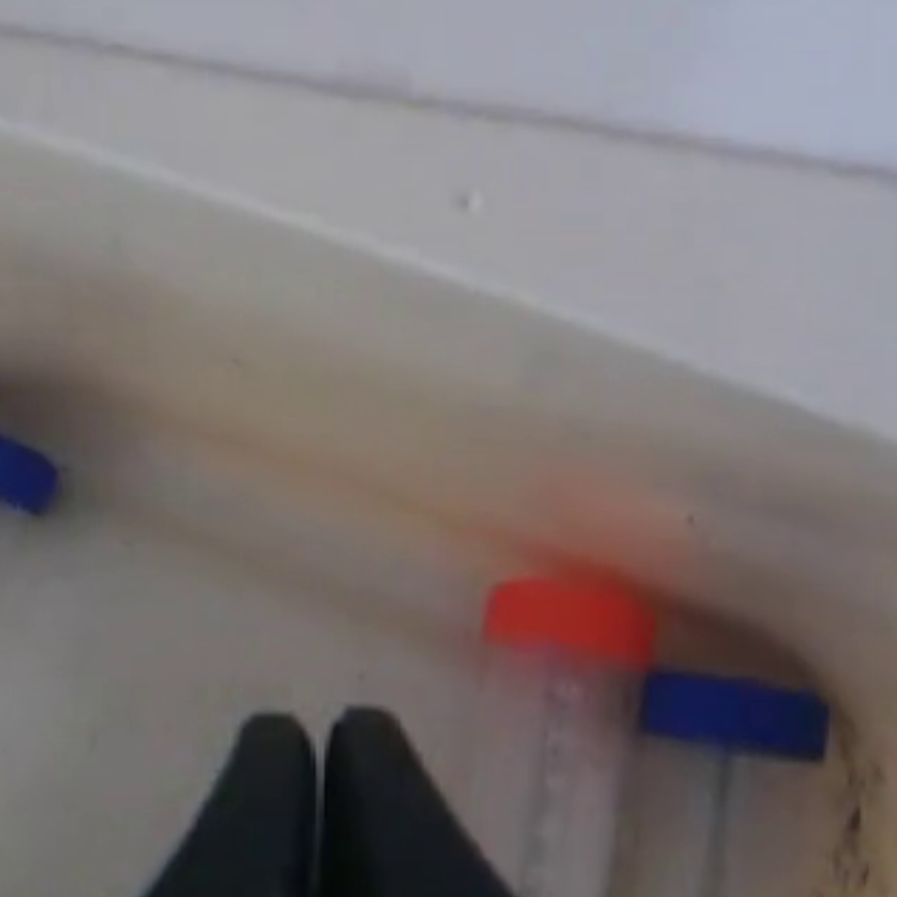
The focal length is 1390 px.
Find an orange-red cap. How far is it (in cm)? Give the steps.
Position in the image: (593, 616)
Endpoints: (489, 602), (656, 629)
Size in the image = √((656 - 489)² + (629 - 602)²) = 169 px
Physical size ≈ 3.5 cm
Depth = focal length × physical size / size in the image = 1390 × 3.5 / 169 = 28.8 cm
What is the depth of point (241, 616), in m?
0.31
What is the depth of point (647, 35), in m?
0.31
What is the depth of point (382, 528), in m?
0.31
